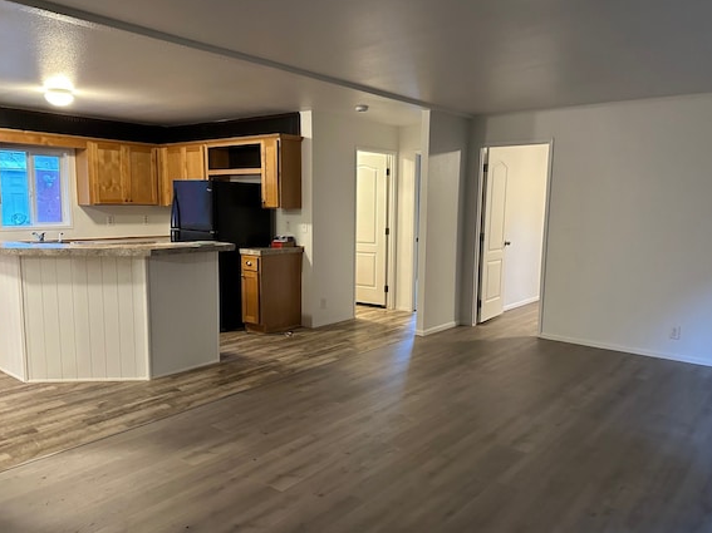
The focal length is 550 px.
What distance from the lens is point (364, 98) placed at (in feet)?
16.6

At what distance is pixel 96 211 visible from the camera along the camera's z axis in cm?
702

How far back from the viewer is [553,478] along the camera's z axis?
2845 millimetres

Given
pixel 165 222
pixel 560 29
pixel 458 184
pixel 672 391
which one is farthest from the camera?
pixel 165 222

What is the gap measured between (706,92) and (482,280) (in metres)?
2.90

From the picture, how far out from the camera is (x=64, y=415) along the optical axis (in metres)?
3.60

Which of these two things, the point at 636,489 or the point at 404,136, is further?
the point at 404,136

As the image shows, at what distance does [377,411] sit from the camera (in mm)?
3731

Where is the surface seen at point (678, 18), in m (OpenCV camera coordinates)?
(1.66, -1.28, 2.80)

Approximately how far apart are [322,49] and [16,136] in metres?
4.23

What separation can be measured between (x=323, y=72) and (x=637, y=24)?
2156mm

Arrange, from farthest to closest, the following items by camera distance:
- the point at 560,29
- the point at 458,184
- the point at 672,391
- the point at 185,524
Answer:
1. the point at 458,184
2. the point at 672,391
3. the point at 560,29
4. the point at 185,524

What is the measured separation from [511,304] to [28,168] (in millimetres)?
6287

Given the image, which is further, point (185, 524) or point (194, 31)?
point (194, 31)

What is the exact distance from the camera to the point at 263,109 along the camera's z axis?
5.90 m

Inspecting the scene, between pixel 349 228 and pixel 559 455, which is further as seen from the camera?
pixel 349 228

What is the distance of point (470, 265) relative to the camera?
251 inches

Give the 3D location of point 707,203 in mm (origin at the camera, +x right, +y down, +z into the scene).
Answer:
(3090, -551, 4752)

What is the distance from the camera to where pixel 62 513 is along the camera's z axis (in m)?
2.50

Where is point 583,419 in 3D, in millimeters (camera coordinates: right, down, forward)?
(1522, 1026, 3625)

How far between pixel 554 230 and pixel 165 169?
15.8ft

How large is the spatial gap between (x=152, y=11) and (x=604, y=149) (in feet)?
13.9

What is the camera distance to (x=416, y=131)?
22.8 feet
